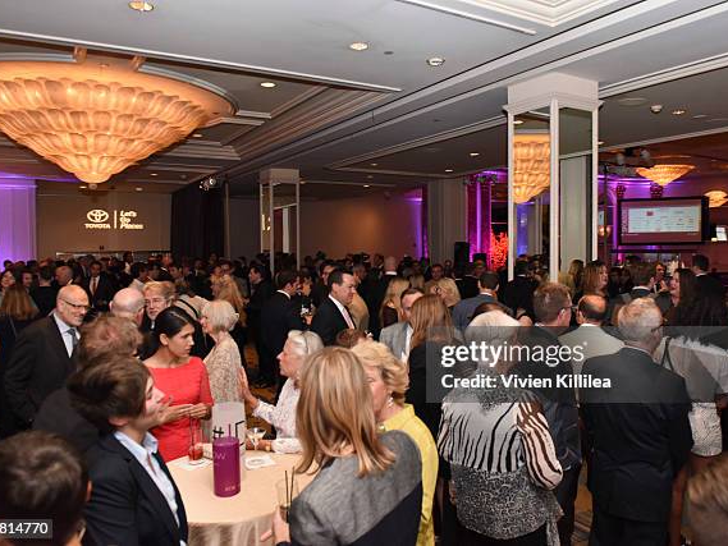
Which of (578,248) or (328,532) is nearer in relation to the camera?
(328,532)

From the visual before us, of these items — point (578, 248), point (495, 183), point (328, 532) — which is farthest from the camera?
point (495, 183)

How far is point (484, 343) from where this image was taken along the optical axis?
2.50 meters

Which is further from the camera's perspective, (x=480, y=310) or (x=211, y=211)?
(x=211, y=211)

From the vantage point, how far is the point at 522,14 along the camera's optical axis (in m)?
4.00

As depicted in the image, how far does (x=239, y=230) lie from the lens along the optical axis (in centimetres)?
1882

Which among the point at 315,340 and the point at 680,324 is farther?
the point at 680,324

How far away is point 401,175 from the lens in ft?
43.6

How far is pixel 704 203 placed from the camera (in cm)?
1311

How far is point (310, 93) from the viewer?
7.00 m

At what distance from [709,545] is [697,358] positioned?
7.20 feet

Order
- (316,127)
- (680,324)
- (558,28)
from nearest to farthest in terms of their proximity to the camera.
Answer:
(680,324) < (558,28) < (316,127)

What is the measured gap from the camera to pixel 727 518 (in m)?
1.19

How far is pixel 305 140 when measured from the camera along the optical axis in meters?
8.63

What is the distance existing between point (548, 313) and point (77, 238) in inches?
603

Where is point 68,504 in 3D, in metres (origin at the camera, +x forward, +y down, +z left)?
(1.21, 0.49, 0.62)

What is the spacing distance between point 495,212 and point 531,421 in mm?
15444

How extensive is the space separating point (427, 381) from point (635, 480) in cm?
105

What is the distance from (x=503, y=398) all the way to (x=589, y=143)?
13.6 feet

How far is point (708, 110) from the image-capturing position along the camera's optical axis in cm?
673

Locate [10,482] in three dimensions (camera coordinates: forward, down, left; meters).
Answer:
(1.17, 0.43, 0.72)

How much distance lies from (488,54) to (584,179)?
156 centimetres

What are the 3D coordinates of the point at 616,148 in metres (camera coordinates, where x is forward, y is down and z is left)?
(9.41, -2.00, -4.06)
